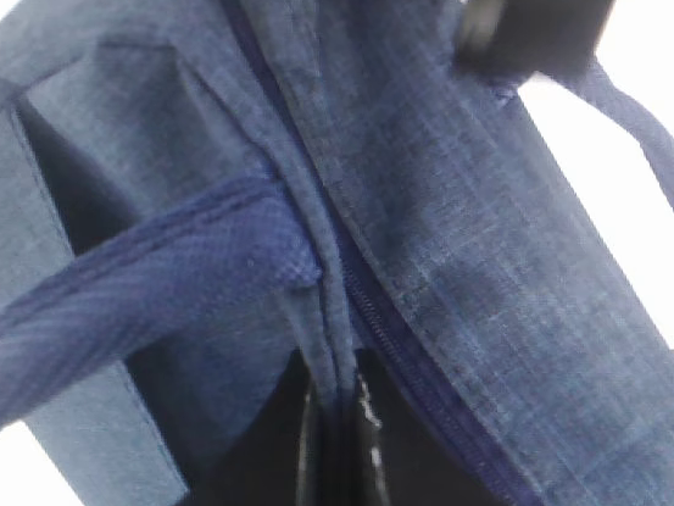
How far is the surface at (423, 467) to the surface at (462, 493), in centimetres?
0.7cm.

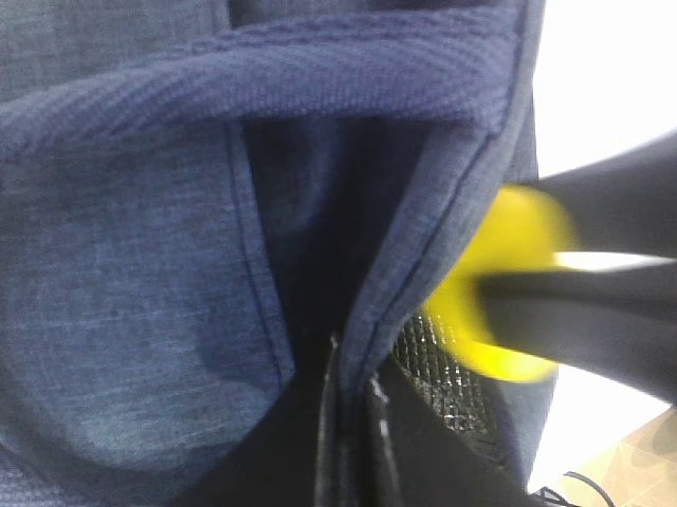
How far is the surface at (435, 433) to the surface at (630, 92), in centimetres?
33.8cm.

